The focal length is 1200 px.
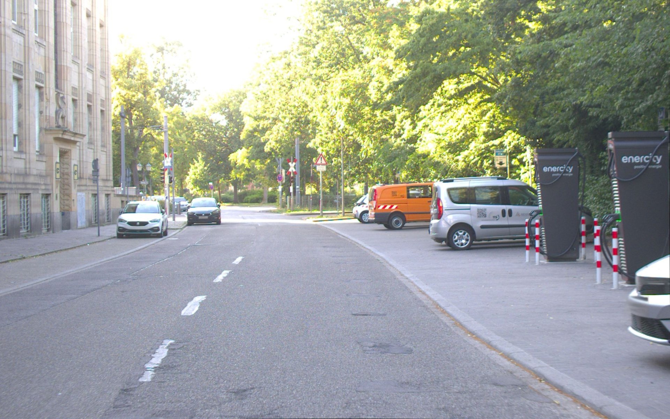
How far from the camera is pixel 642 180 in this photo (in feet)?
60.3

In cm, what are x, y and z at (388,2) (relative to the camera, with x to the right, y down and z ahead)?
(334, -1192, 7101)

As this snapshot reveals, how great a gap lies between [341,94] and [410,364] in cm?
5567

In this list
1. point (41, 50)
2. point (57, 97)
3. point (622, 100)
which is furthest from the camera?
point (57, 97)

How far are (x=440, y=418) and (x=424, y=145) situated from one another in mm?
51112

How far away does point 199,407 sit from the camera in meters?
8.86

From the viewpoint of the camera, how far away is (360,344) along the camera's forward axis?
41.7ft

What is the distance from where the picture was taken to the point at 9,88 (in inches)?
1602

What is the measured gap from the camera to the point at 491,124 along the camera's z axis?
149 ft

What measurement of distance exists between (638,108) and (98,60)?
3205 cm

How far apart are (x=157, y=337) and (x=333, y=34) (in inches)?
2373

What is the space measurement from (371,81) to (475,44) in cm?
2014

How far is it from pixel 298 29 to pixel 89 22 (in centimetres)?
2253

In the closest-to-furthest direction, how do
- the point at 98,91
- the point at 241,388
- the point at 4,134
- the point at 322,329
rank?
the point at 241,388 < the point at 322,329 < the point at 4,134 < the point at 98,91

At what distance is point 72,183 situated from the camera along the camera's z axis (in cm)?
5052

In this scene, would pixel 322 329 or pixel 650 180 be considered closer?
pixel 322 329

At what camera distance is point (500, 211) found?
31.4m

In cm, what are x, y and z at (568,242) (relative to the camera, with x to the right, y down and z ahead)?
(490, 76, 2480)

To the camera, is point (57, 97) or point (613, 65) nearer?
point (613, 65)

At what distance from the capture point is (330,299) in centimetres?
1803

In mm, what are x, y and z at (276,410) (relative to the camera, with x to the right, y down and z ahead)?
(-418, 1503, 8847)

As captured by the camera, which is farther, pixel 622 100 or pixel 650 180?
pixel 622 100

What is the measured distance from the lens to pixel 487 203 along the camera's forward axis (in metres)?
31.5
